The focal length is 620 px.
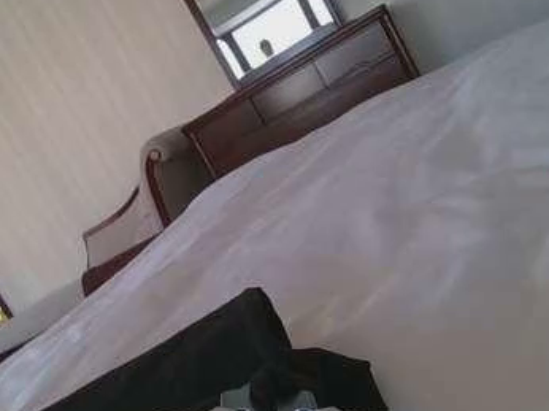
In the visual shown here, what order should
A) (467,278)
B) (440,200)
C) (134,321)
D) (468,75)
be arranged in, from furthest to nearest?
(468,75), (134,321), (440,200), (467,278)

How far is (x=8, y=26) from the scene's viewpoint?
3832mm

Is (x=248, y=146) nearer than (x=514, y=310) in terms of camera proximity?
No

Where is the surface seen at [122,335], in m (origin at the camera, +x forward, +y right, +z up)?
(0.540, -0.135, -0.116)

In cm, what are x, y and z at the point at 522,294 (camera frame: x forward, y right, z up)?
(28.5, 11.1, -4.0)

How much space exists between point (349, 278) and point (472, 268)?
99 mm

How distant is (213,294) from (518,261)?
0.933ft

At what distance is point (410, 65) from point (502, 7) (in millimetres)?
670

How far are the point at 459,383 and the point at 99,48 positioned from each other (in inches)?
150.06

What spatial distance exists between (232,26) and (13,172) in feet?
5.89

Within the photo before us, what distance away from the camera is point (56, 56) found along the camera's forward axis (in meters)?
3.82

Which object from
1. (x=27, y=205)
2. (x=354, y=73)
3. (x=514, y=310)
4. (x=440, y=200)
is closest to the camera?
(x=514, y=310)

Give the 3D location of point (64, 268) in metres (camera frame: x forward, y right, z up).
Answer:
(4.215, -1.460, -0.442)

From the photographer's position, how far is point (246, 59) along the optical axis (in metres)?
3.54

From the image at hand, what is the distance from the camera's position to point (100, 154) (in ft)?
12.89

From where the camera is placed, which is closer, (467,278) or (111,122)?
(467,278)

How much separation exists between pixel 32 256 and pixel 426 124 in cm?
400.9

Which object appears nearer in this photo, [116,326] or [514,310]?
[514,310]

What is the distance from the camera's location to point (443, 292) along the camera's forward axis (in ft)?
1.08

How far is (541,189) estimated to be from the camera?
0.39 m

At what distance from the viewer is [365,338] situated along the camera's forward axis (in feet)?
1.07

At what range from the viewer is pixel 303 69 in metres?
3.05

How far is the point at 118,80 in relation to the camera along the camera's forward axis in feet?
12.39
